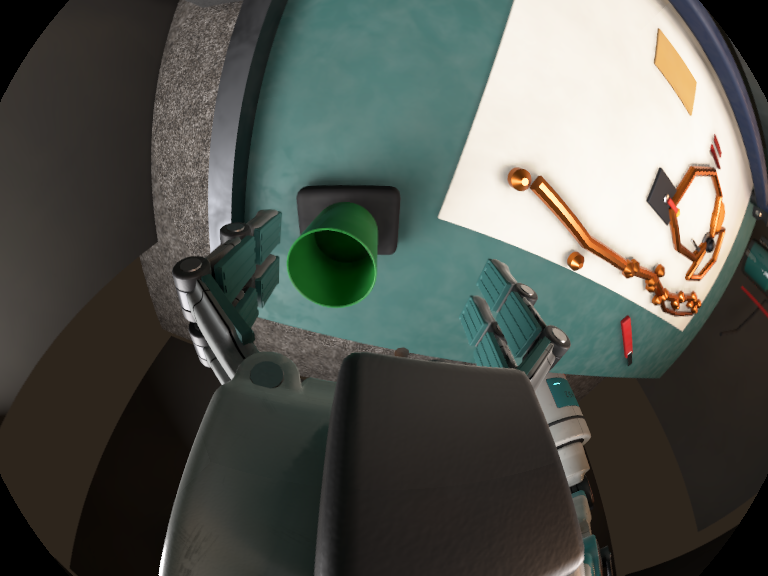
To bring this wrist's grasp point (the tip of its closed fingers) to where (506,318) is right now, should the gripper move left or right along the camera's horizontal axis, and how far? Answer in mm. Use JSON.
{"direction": "right", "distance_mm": 63}

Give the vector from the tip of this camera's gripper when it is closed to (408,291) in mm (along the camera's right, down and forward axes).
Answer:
(41, 17, 254)

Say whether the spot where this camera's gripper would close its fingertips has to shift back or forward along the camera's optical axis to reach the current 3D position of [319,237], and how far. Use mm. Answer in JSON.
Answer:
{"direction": "forward", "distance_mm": 157}

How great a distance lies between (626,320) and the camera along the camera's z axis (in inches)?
16.75

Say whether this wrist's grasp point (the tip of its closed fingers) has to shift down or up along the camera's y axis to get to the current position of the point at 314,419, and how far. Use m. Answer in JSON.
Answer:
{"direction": "down", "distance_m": 0.036}

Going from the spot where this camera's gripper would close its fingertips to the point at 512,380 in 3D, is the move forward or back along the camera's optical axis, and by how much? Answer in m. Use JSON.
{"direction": "back", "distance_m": 0.115}

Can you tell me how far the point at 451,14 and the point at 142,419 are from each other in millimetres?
2330

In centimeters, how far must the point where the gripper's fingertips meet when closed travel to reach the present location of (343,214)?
12.0

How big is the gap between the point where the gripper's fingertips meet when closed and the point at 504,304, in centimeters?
7.2

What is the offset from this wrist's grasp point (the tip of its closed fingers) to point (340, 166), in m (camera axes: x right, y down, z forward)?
(-0.053, -0.142, 0.147)

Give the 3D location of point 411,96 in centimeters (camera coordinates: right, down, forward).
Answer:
(3.2, -22.6, 24.4)

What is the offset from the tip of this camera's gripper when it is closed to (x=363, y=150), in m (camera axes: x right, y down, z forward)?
(-0.023, -0.158, 0.135)

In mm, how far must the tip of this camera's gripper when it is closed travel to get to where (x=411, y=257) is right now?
226

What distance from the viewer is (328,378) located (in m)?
1.828

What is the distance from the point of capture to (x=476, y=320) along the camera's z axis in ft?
0.476

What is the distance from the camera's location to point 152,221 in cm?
107.5

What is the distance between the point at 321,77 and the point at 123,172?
136.7 cm

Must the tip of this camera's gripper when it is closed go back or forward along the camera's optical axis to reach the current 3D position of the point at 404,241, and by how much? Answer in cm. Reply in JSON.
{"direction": "forward", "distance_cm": 20.6}

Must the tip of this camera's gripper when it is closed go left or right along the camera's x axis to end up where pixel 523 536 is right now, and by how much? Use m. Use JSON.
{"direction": "right", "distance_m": 0.017}

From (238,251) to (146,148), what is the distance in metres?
1.603
